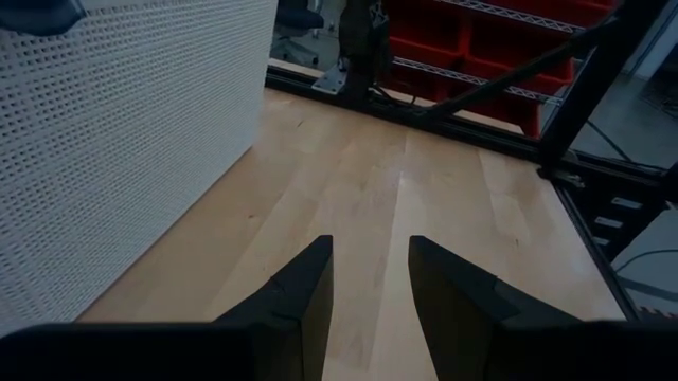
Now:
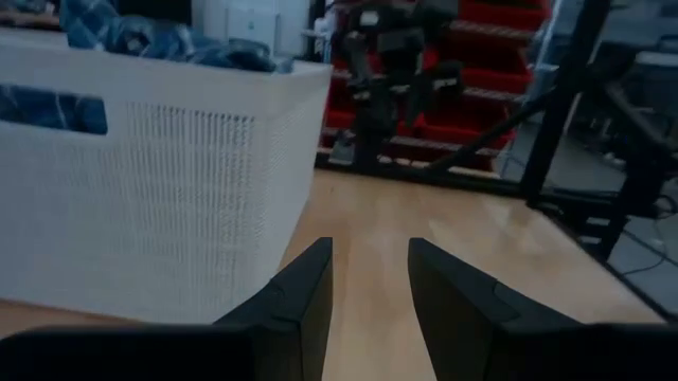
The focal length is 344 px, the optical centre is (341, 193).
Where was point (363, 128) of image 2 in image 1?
[352, 52]
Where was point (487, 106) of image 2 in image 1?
[546, 40]
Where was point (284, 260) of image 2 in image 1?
[193, 208]
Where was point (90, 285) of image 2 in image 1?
out of view
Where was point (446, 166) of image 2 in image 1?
[452, 110]
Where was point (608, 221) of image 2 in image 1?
[639, 205]
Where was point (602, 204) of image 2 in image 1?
[637, 183]
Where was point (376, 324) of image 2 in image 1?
hidden
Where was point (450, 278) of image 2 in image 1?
on the gripper
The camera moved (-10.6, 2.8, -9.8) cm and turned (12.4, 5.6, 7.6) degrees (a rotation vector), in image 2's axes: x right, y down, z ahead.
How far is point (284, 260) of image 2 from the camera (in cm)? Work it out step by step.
Same point in image 1: (193, 208)
Lens distortion: small
Corrected for the turn = (193, 208) rotated by (-12.4, -5.6, -7.6) degrees = (153, 311)
Parallax in x = 153 − 284 = -131 px
Pixels from centre = 153 − 341 = -188 px
Depth = (focal length × move right − pixels from centre × move ahead) ÷ parallax = (344 × (-10.6) − (-188) × (-9.8)) ÷ (-131) = (-3646.4 − 1842.4) ÷ (-131) = -5488.8 ÷ (-131) = 41.9 cm
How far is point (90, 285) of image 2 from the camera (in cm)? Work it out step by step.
Same point in image 1: out of view, so can't triangulate
Depth by eye ≈ 26.5 cm
